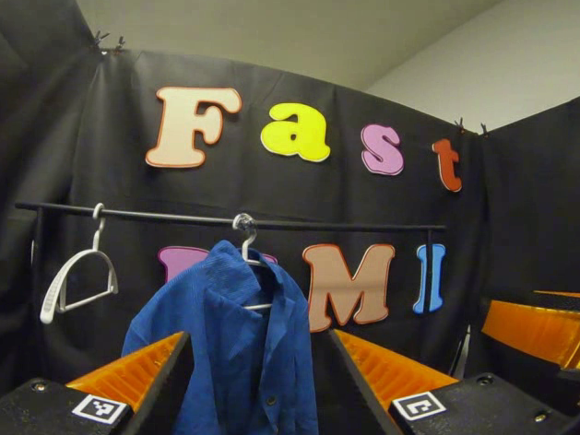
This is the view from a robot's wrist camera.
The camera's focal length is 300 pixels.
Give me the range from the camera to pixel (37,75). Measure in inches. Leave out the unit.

16.8

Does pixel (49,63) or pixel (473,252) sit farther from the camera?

pixel (473,252)

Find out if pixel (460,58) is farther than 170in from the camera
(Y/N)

N.

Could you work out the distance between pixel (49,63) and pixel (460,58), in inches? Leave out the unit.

101.1

